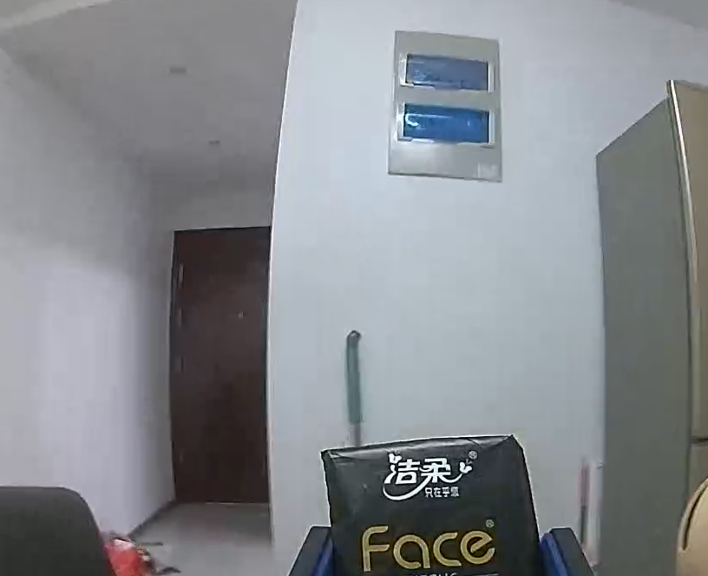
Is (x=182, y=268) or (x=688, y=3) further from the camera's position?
(x=182, y=268)

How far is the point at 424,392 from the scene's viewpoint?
1.38m

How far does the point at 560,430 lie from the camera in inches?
53.53

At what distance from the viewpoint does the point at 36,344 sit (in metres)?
2.19

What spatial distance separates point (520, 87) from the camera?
60.00 inches

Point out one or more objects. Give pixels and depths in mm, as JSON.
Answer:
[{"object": "black tissue pack", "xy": [437, 564], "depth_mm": 92}]

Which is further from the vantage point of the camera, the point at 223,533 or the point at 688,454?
the point at 223,533

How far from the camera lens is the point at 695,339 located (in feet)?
3.02

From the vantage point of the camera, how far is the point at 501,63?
5.042 feet

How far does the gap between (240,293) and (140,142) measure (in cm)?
147.1

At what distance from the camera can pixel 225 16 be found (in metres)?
1.83

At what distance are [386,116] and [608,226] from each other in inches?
27.71

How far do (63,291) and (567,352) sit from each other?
235.1 cm

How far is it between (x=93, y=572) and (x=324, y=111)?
1.29 m

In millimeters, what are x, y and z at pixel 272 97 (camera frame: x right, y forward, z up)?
(-436, 2588, 977)

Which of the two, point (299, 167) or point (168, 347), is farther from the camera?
point (168, 347)

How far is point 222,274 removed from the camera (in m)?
4.12

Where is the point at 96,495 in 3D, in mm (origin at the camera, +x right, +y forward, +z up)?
(-1512, 2623, -1075)
